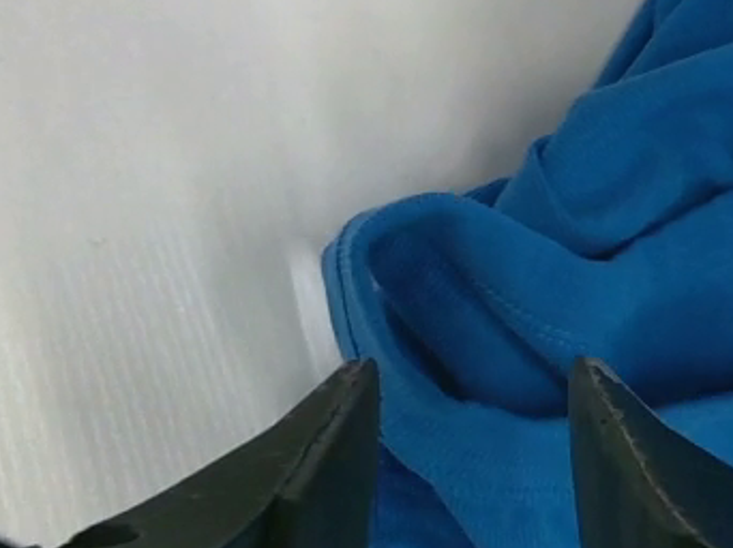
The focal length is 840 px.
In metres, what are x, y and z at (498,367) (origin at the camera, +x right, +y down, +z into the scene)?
(0.033, 0.023, 0.205)

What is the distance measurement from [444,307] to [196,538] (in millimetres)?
130

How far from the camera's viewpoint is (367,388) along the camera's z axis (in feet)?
0.45

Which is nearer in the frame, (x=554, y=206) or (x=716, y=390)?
(x=554, y=206)

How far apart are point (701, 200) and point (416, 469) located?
11.0 cm

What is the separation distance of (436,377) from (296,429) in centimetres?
9.9

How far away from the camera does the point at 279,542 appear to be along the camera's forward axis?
8.1 cm

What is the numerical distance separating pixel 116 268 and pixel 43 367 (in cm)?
3.0

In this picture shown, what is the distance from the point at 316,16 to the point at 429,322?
0.10 metres

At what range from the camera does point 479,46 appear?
24.6 centimetres

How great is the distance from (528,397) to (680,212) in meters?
0.07

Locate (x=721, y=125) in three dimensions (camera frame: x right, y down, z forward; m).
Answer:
(0.097, -0.041, 0.220)

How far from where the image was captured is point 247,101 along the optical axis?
23.1cm

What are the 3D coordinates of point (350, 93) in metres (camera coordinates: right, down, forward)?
(-0.004, -0.051, 0.237)

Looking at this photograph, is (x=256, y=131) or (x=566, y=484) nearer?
(x=566, y=484)

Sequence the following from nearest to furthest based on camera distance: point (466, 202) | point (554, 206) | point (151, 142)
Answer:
point (466, 202) → point (554, 206) → point (151, 142)

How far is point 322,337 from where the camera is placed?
23.4cm

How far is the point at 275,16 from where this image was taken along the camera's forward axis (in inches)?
9.18

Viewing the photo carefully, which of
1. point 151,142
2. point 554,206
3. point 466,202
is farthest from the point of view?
point 151,142

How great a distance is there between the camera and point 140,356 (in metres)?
0.22

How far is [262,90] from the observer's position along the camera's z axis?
0.23 m

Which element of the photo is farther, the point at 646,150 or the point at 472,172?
the point at 472,172

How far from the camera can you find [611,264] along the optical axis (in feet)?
0.67
